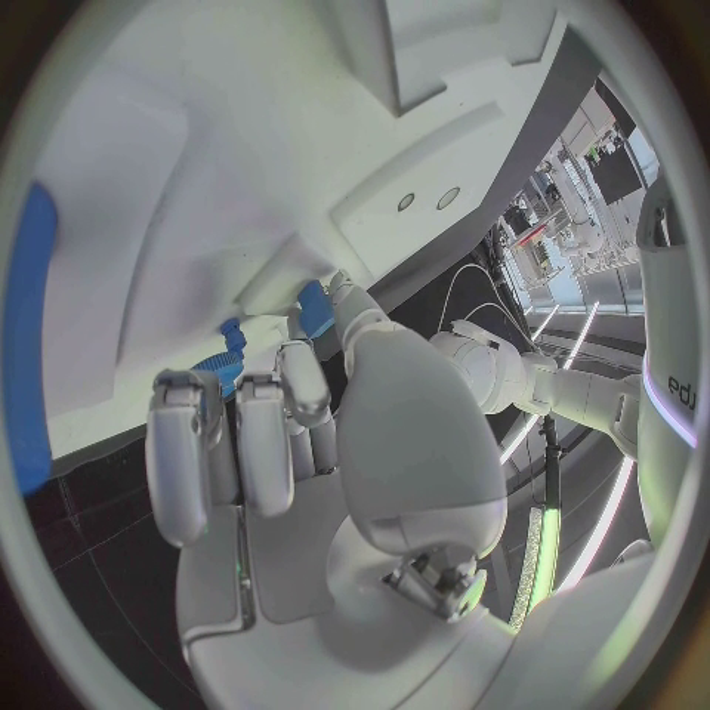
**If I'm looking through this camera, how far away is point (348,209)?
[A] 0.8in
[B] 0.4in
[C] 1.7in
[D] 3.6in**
[D] 3.6in

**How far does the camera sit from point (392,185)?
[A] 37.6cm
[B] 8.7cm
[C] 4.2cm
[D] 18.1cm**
[B] 8.7cm

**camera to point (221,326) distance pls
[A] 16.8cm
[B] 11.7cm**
[B] 11.7cm

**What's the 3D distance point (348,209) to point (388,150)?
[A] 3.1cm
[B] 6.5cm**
[A] 3.1cm

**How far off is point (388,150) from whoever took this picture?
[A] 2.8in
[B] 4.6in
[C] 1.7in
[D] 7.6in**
[A] 2.8in

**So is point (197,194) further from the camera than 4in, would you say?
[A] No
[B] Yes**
[A] No

